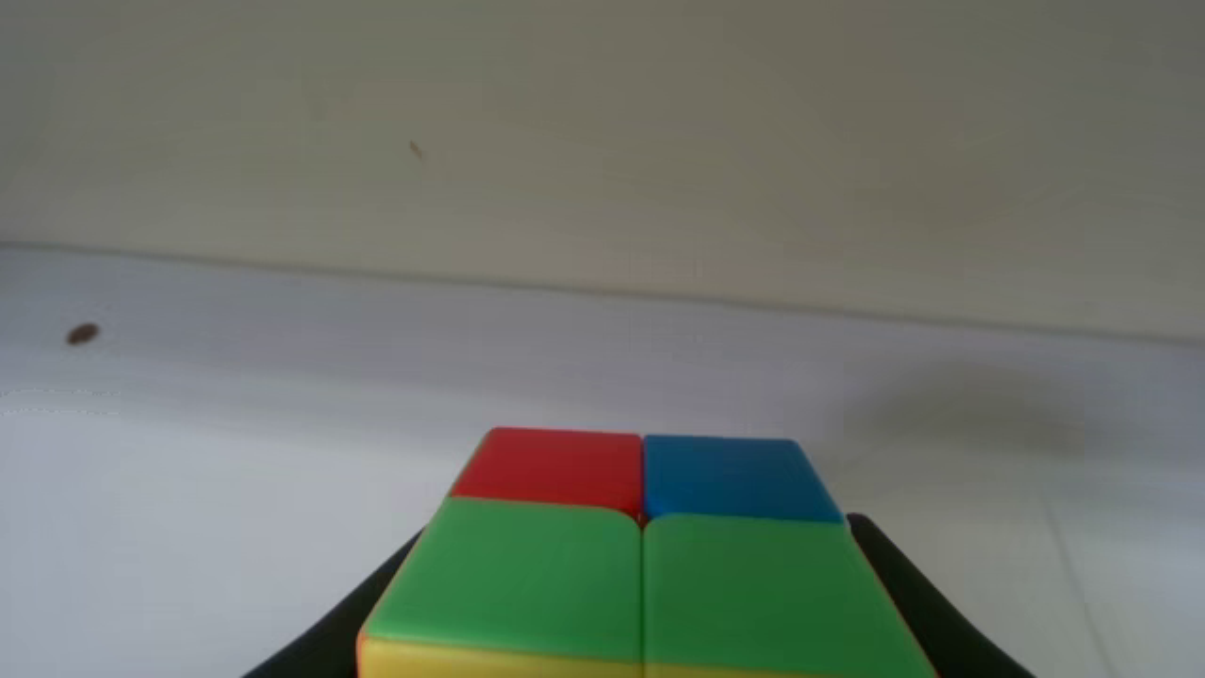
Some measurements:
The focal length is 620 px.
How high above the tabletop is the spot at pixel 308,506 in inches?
0.0 in.
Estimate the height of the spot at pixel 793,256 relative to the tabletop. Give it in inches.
0.6 in.
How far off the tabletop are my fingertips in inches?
1.1 in.
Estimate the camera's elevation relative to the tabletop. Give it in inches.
4.8 in.
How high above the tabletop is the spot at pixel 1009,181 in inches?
1.6 in.
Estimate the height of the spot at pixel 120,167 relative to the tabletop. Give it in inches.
1.2 in.
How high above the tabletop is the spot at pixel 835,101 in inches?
2.3 in.
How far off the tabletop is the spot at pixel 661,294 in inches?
0.0 in.
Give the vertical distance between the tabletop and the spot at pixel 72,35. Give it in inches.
2.6 in.
